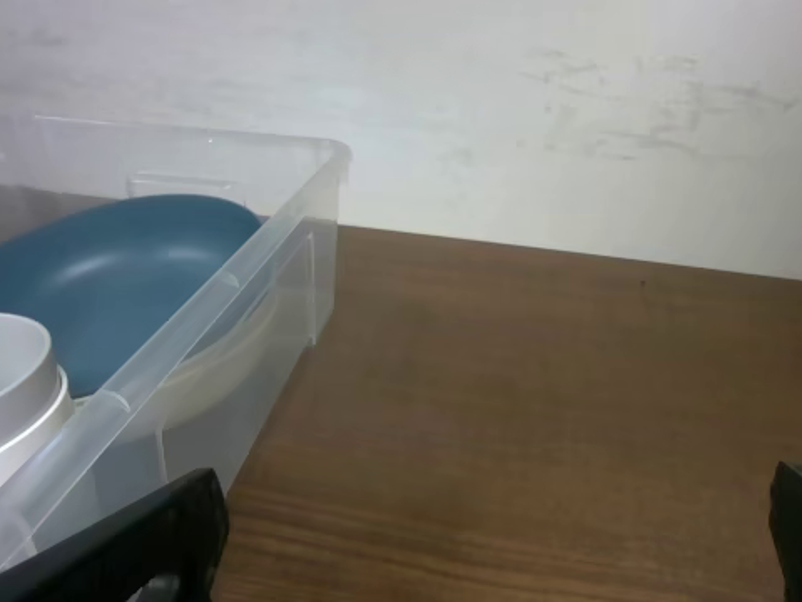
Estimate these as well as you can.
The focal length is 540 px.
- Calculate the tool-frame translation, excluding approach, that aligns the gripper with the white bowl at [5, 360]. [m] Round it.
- Move the gripper 0.17 m to the left and 0.03 m down.
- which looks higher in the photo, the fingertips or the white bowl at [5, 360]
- In the photo, the white bowl at [5, 360] appears higher than the fingertips.
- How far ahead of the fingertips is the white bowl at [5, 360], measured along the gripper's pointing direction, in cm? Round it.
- 9 cm along the approach axis.
